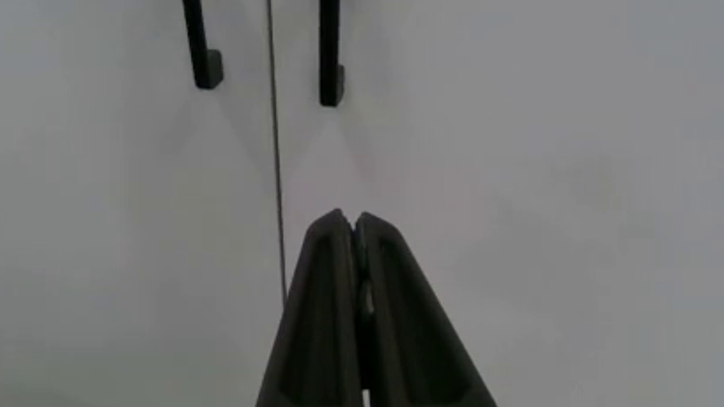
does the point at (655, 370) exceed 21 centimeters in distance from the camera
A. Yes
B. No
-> A. Yes
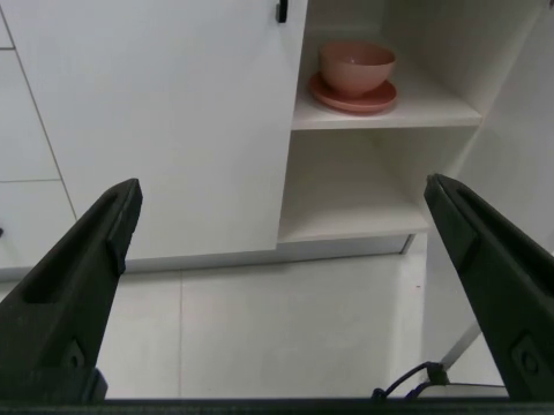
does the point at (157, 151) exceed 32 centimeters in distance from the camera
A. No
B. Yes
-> B. Yes
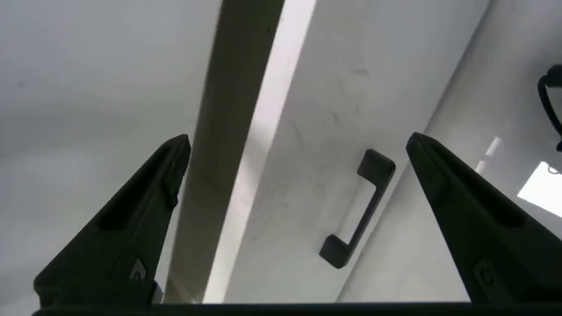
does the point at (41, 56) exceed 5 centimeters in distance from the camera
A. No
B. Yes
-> B. Yes
